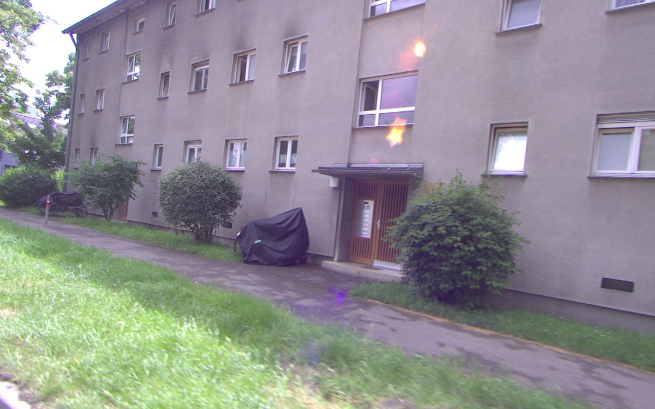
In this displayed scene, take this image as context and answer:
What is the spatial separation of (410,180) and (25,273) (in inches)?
278

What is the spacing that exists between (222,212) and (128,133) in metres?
10.7

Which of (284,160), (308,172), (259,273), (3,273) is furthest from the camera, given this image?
(284,160)

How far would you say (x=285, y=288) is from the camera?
7071mm

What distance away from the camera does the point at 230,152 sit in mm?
13858

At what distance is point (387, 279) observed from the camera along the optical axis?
8.90 m

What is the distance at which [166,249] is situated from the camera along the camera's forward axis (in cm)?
1063

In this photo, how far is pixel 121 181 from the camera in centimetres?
1523

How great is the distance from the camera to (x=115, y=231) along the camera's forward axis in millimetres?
13292

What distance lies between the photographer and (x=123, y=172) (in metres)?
15.3

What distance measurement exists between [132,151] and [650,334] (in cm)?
1851

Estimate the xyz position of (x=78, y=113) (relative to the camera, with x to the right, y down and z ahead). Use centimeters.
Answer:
(-1313, -458, 2242)

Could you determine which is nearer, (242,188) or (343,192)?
(343,192)

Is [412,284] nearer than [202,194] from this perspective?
Yes

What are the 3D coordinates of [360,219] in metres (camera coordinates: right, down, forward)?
(0.89, 0.40, 10.59)

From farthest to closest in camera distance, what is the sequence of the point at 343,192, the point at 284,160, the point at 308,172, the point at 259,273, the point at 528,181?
the point at 284,160 > the point at 308,172 > the point at 343,192 > the point at 259,273 > the point at 528,181

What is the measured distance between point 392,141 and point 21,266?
24.0ft

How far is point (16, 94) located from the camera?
22.7m

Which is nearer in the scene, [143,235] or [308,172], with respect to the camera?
[308,172]

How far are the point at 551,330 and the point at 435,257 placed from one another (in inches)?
74.6

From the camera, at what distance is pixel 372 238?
10185mm

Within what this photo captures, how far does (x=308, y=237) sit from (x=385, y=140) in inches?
120

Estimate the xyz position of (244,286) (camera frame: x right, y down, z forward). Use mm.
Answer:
(-1416, 1350, 6937)
